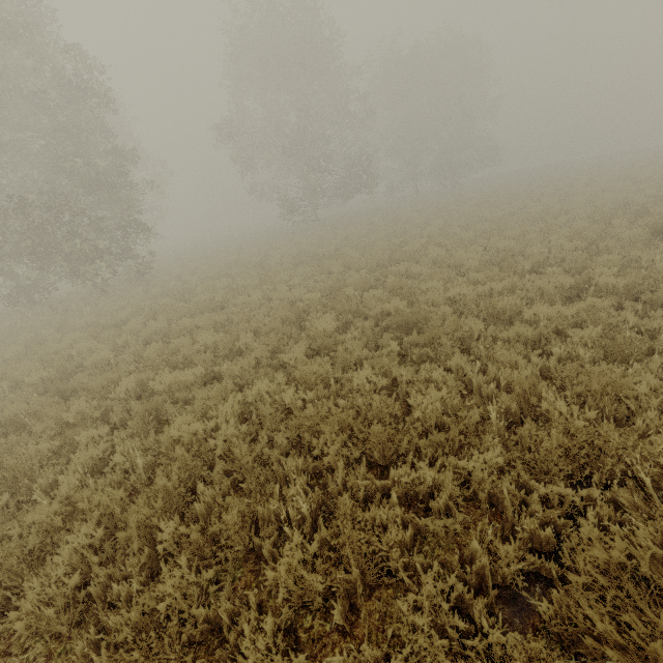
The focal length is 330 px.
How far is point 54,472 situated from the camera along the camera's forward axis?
16.6 feet

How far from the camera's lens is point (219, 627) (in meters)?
3.00

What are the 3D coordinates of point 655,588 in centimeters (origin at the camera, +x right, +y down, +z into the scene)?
(247, 196, 253)

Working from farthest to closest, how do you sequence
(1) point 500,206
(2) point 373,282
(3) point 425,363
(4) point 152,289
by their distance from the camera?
(1) point 500,206 > (4) point 152,289 > (2) point 373,282 > (3) point 425,363

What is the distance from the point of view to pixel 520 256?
10414 mm

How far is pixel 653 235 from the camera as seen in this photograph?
32.5ft

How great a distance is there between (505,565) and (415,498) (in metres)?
1.13

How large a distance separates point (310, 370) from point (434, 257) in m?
7.79

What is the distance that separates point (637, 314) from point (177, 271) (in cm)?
2212

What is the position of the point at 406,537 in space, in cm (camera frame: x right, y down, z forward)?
(71, 194, 313)

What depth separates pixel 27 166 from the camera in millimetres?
17422

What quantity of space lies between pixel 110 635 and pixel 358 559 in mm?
2357

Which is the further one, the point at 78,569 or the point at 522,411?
the point at 522,411

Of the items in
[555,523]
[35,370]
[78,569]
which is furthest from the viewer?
[35,370]

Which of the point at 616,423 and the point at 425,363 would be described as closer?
the point at 616,423

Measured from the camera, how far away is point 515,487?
358cm

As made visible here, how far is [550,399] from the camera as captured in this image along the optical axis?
391cm

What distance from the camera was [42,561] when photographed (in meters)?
3.76

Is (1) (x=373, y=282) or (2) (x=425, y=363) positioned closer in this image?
(2) (x=425, y=363)

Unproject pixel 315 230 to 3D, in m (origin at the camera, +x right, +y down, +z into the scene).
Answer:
(-1.26, -7.90, 25.92)
